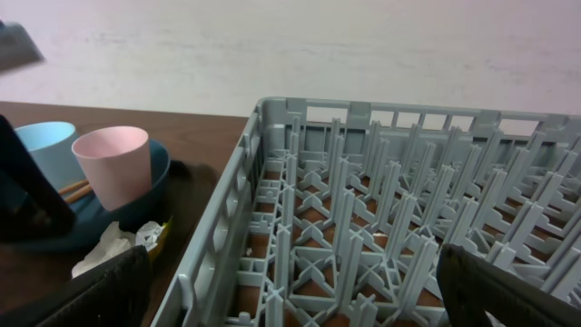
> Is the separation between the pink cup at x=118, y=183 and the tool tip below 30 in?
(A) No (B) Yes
(B)
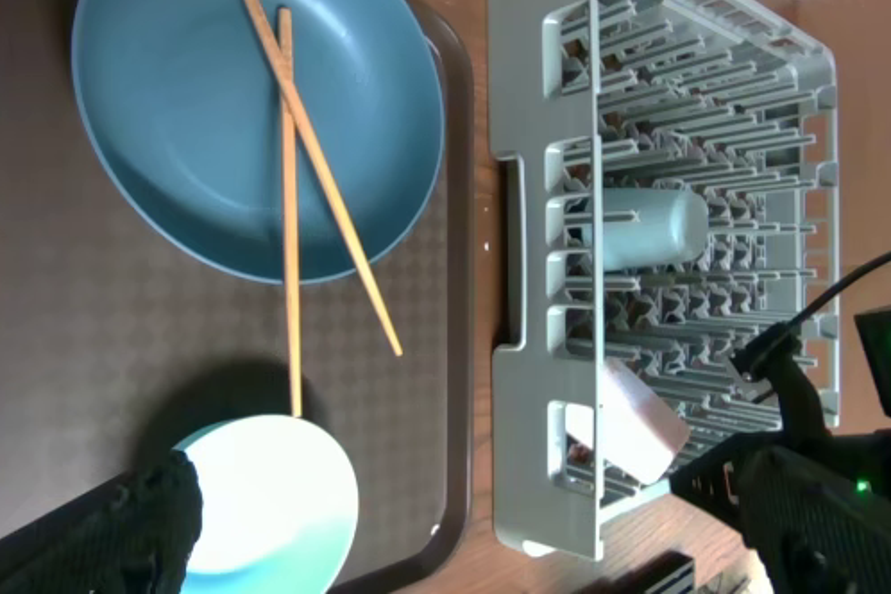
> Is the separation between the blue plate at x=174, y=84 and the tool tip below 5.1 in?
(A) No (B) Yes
(A)
